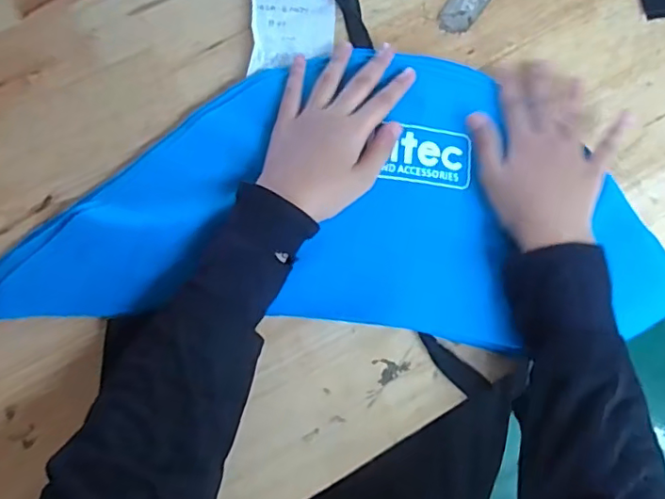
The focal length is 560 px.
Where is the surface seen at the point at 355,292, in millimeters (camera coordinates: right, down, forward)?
(19, 33, 450)

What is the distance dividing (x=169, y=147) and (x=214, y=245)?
0.107m

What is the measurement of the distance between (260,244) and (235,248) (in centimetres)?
1.8

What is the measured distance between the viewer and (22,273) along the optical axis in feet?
1.461

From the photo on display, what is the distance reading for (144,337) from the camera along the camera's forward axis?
398mm

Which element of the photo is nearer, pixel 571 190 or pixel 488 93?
pixel 571 190

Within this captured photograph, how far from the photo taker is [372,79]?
1.514ft

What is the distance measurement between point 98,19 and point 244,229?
0.272 metres

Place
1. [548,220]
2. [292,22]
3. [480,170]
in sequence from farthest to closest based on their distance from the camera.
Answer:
1. [292,22]
2. [480,170]
3. [548,220]

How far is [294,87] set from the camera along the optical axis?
0.464m

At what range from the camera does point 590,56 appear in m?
0.498

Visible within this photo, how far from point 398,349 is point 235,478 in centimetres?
15.0

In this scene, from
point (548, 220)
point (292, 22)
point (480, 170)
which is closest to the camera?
point (548, 220)

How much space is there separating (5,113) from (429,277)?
0.390 m

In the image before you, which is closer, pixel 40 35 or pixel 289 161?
pixel 289 161

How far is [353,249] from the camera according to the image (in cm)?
44.7

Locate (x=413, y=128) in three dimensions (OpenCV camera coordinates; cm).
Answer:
(6.8, -10.1, 45.8)

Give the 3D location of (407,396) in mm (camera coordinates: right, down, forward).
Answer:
(58, 112, 434)

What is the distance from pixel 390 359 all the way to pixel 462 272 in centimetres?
8.8

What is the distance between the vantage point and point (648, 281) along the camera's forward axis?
1.457ft

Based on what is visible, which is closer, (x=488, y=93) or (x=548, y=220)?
(x=548, y=220)

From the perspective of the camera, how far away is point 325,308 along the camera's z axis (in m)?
0.447

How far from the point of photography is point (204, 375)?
15.17 inches
